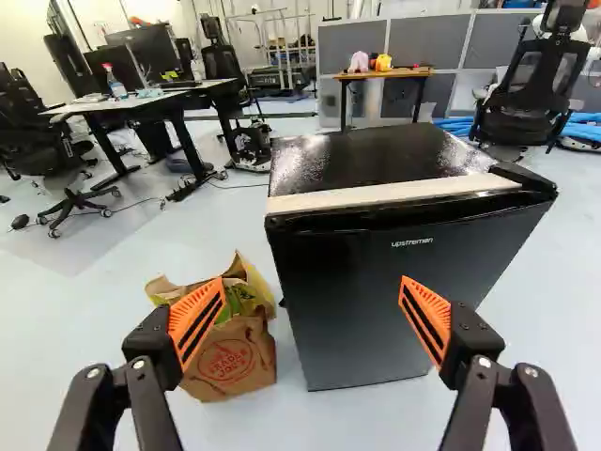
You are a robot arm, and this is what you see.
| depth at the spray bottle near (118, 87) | 162 centimeters |
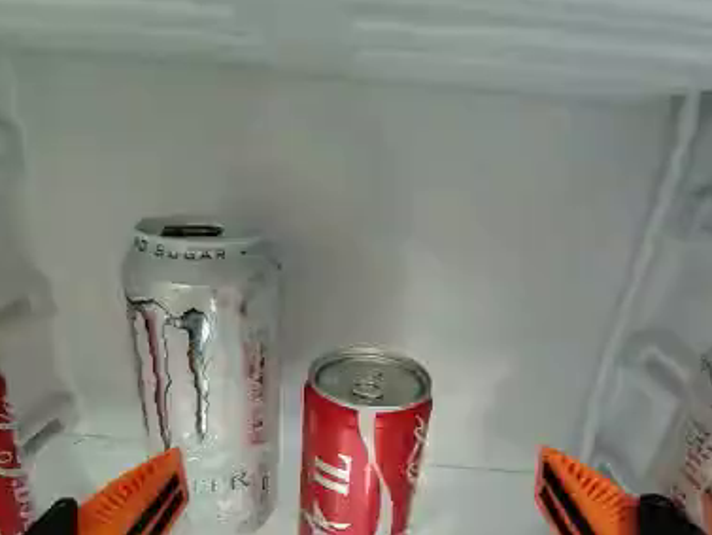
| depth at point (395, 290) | 28 centimeters |
